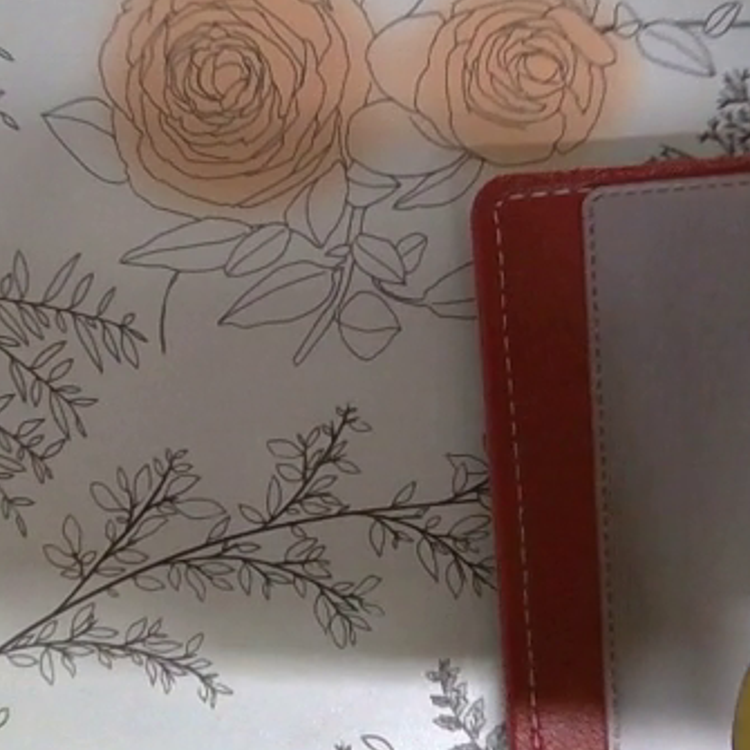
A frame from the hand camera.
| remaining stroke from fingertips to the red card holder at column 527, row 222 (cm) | 4.8 |
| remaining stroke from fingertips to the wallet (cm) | 3.6 |
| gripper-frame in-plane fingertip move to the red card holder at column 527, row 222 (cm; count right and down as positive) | (3.0, -3.9) |
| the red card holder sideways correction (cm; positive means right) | 3.0 |
